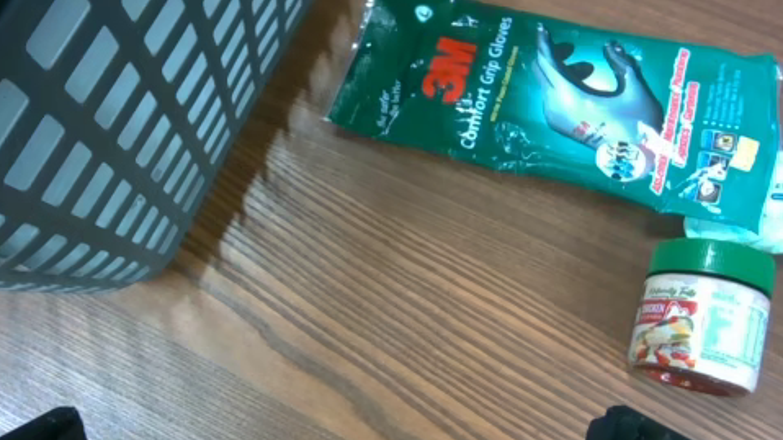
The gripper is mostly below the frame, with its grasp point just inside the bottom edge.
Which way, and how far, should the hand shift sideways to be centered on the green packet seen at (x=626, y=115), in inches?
right: 7.7

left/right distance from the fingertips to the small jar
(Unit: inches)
right: 8.2

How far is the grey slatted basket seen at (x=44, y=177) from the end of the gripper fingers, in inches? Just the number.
6.1

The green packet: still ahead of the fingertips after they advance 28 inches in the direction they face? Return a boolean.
False

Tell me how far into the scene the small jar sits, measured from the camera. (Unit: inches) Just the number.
12.1

